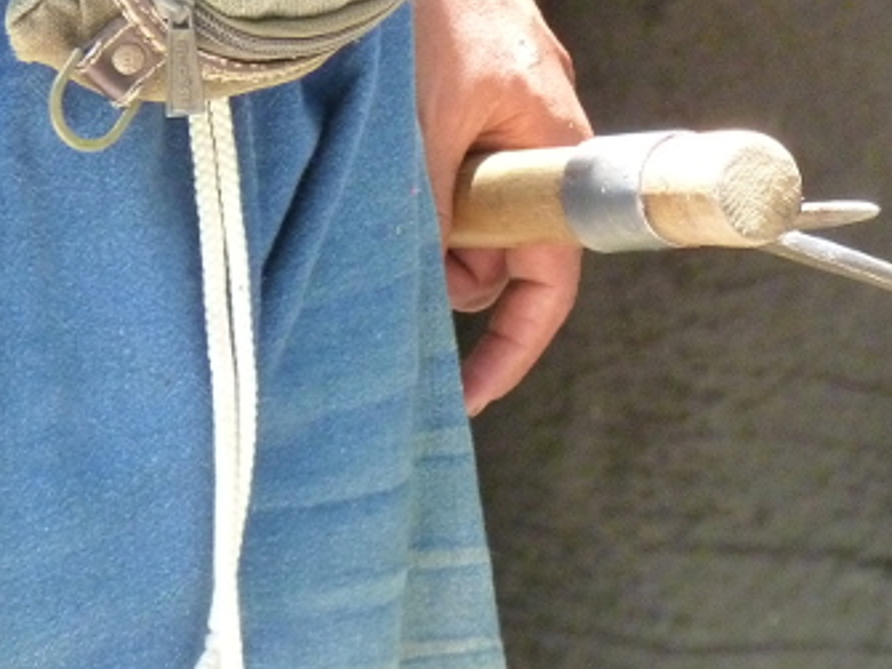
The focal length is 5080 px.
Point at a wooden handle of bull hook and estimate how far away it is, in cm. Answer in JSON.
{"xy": [669, 193], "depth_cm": 178.7}
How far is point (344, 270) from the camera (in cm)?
182.8
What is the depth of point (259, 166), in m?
1.80
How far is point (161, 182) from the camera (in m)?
1.77
